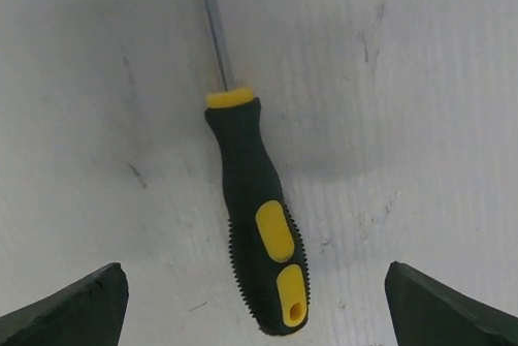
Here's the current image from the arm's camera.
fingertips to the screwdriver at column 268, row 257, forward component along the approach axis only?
About 1.4 centimetres.
